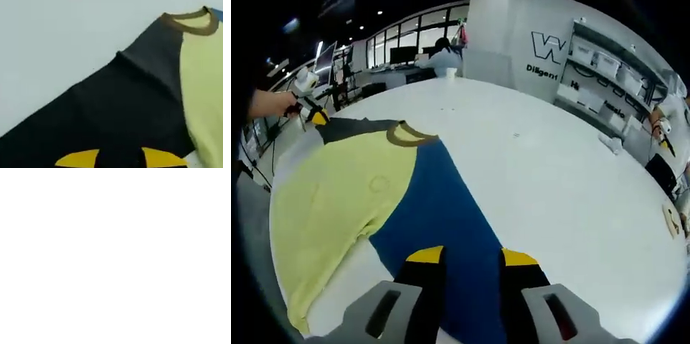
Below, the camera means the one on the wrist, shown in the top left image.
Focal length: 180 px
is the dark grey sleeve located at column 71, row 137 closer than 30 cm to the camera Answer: yes
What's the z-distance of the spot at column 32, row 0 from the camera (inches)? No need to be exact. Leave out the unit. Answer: 12
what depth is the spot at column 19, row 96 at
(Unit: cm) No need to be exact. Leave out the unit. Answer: 19
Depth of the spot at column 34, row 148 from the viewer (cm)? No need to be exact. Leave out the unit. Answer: 16
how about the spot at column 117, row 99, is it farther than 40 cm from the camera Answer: no
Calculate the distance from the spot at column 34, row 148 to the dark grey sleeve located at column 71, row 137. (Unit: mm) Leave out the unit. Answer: 41
